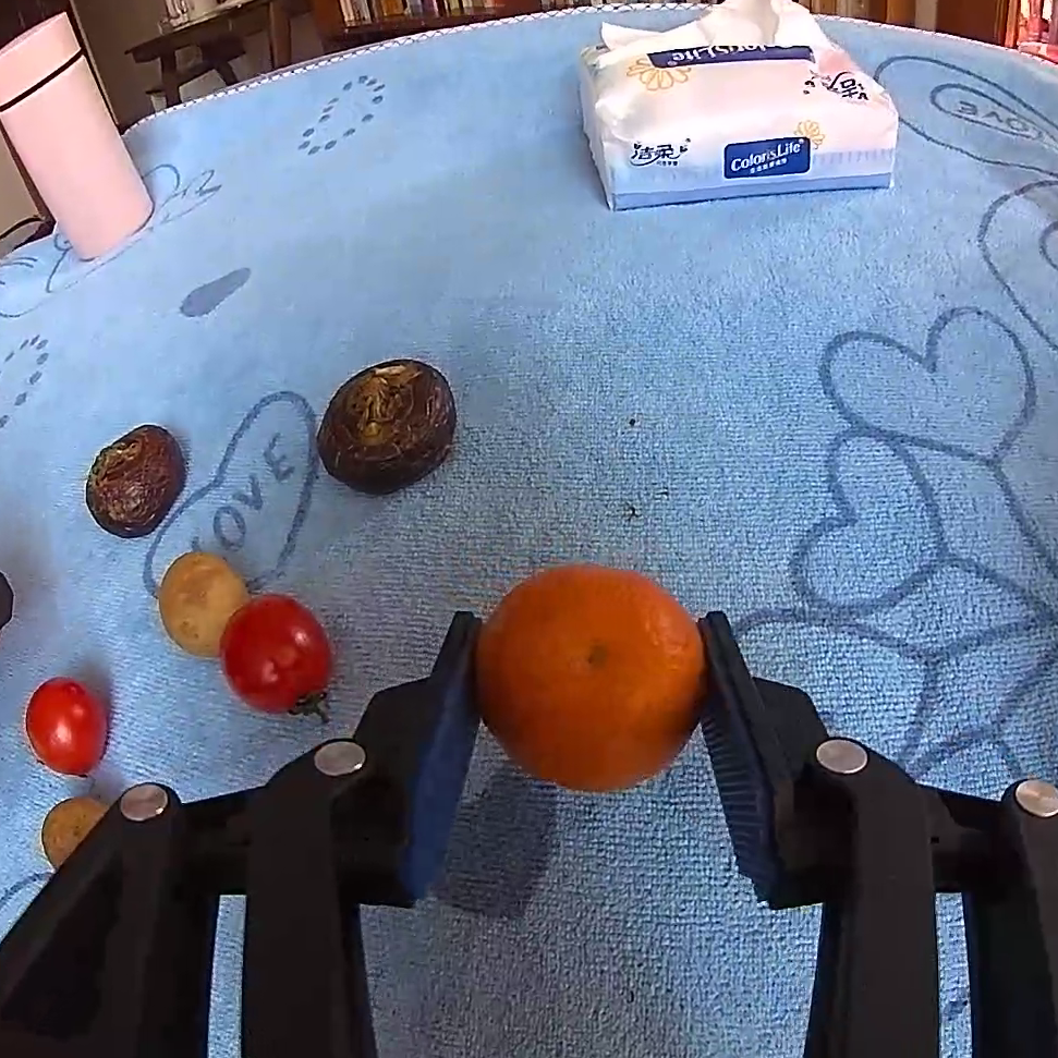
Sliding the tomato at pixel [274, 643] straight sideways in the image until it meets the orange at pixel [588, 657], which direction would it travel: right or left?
right
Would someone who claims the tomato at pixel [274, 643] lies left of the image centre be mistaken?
no
